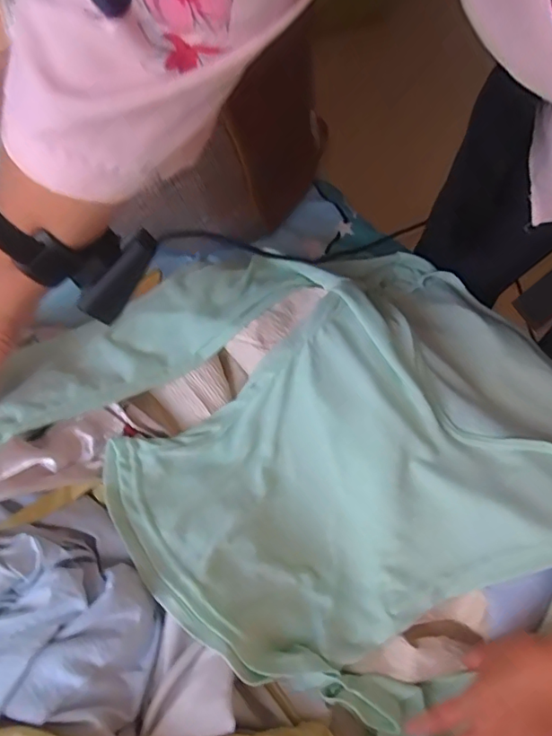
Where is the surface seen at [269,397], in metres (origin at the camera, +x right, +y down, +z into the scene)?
(-0.006, 0.032, 0.494)

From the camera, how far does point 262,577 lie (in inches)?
16.97

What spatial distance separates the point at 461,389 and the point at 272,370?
19.6cm

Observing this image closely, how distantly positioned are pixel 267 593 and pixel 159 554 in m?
0.10

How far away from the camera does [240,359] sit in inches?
19.93

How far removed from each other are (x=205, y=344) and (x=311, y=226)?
24.2 cm

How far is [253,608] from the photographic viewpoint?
1.342 feet

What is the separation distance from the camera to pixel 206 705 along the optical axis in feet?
1.18

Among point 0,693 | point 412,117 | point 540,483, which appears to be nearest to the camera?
point 0,693

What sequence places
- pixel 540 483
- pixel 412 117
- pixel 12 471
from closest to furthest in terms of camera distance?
pixel 12 471 < pixel 540 483 < pixel 412 117

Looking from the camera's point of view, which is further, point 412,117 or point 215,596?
point 412,117

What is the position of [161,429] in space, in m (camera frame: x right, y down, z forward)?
(-0.109, 0.061, 0.481)

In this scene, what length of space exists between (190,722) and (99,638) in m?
0.10

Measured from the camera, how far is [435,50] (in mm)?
736

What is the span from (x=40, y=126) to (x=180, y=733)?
0.41 meters

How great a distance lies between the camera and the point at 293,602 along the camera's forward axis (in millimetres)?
430

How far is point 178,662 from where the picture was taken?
14.86 inches

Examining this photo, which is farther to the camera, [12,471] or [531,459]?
[531,459]

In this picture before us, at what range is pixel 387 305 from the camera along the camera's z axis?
55.5 cm

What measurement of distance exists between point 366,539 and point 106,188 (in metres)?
0.36

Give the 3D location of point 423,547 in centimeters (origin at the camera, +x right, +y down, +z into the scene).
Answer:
(13.9, 17.0, 46.0)

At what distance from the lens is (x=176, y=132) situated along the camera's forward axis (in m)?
0.30

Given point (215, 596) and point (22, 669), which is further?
point (215, 596)
